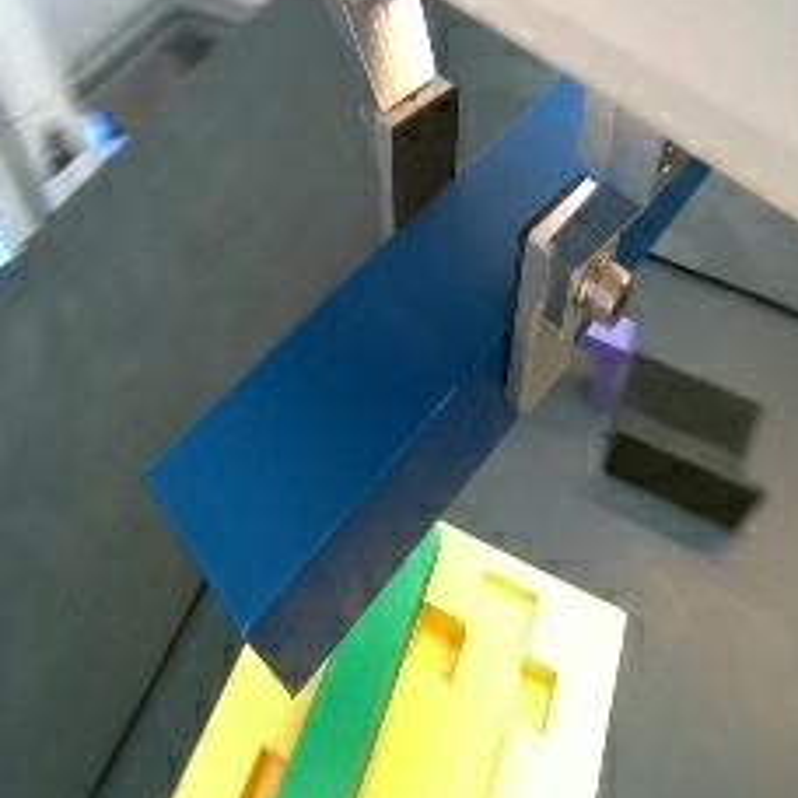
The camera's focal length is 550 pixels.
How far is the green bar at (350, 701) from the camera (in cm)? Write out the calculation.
Physical size ≈ 3.9 cm
Opposite edges: (319, 689), (384, 715)
Size in the image = √((384 − 319)² + (715 − 689)²) = 70 px
Depth = focal length × physical size ÷ size in the image = 550 × 3.9 ÷ 70 = 30.6 cm
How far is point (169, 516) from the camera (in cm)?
11.6
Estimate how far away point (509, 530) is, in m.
0.458
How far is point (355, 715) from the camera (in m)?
0.313
